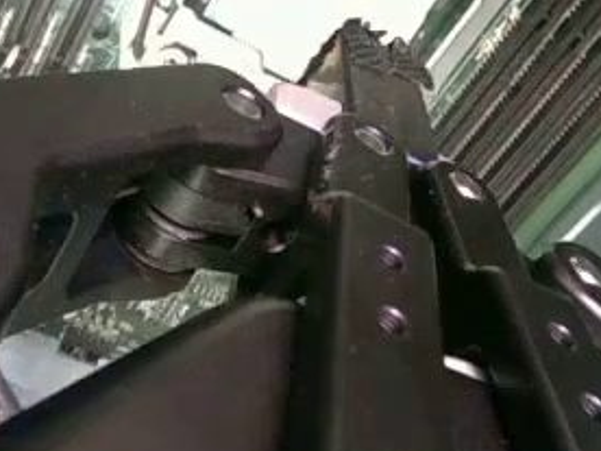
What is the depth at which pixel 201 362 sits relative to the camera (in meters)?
0.077

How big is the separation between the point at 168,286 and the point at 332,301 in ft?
0.110

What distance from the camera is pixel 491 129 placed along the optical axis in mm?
221

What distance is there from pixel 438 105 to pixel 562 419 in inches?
5.65

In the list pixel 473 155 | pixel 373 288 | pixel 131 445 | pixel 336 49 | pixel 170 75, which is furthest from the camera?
pixel 473 155

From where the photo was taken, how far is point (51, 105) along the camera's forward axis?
0.091 metres

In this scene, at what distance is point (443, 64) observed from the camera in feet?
0.685

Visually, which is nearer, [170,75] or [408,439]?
[408,439]

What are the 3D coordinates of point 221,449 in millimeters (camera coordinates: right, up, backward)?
(-6, -17, -70)

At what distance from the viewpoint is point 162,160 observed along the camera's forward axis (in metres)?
0.099

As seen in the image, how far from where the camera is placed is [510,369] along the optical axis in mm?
91

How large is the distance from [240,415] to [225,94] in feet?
0.169

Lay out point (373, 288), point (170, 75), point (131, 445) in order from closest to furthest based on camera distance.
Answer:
point (131, 445) → point (373, 288) → point (170, 75)

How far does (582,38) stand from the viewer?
0.664 feet

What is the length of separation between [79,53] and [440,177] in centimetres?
11.3

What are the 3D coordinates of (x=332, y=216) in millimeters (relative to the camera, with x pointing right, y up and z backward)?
(4, 1, -98)

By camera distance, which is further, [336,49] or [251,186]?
[336,49]

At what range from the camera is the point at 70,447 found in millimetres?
64

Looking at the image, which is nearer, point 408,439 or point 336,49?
point 408,439

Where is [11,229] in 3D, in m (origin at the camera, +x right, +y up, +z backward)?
(-0.024, 0.000, -0.073)

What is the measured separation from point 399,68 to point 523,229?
0.101 metres

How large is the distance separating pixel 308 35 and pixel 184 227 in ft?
0.334

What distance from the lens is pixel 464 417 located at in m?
0.088
